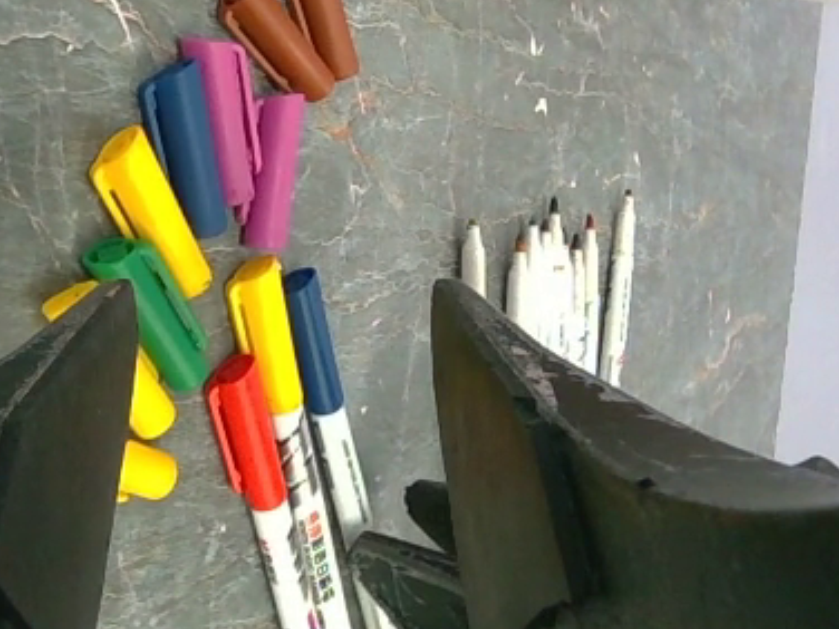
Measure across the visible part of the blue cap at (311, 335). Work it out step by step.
Real size ≈ 4.2 cm
Edges: (299, 268), (326, 413)
Apparent size = sqrt((326 - 299)^2 + (413 - 268)^2) = 147 px
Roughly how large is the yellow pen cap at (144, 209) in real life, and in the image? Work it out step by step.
Real size ≈ 4.1 cm
Edges: (110, 141), (189, 298)
Apparent size = sqrt((189 - 110)^2 + (298 - 141)^2) = 176 px
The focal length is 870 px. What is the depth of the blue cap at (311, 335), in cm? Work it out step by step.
Depth = focal length * real size / apparent size = 870 * 4.2 / 147 = 24.9 cm
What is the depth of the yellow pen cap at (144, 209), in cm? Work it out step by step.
Depth = focal length * real size / apparent size = 870 * 4.1 / 176 = 20.3 cm
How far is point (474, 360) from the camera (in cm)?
11.2
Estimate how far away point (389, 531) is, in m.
0.284
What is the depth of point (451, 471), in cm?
12.7
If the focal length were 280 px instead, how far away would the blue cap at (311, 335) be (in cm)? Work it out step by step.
Depth = focal length * real size / apparent size = 280 * 4.2 / 147 = 8.0 cm
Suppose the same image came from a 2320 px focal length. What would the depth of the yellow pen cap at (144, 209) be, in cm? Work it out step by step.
Depth = focal length * real size / apparent size = 2320 * 4.1 / 176 = 54.0 cm
